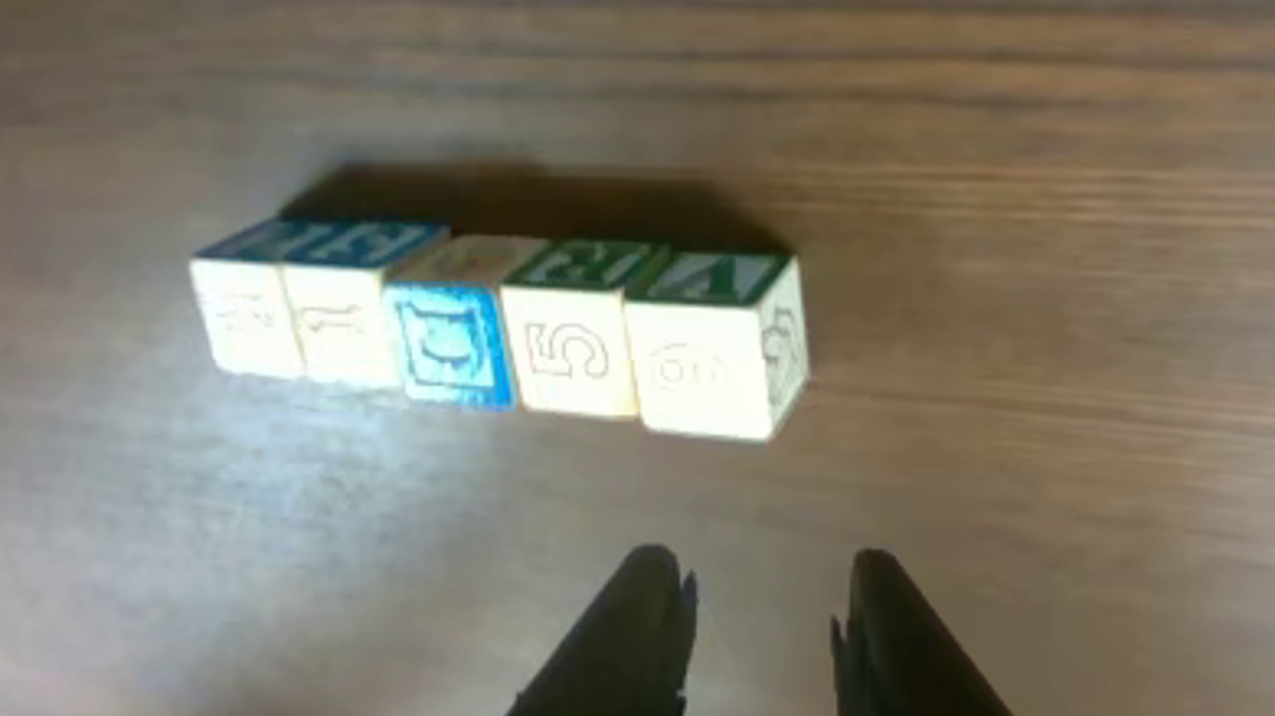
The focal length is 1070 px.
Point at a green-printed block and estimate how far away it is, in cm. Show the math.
Location: (704, 279)
Endpoints: (639, 279), (776, 279)
Apparent size = 776 - 639 = 137 px
Real size ≈ 3.0 cm
Depth = focal length * real size / apparent size = 1070 * 3.0 / 137 = 23.4 cm
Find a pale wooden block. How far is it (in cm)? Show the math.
Location: (341, 266)
Endpoints: (362, 223), (362, 384)
Apparent size = 384 - 223 = 161 px
Real size ≈ 4.0 cm
Depth = focal length * real size / apparent size = 1070 * 4.0 / 161 = 26.6 cm
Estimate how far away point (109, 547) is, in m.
0.369
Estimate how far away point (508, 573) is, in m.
0.303
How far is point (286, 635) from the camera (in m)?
0.350
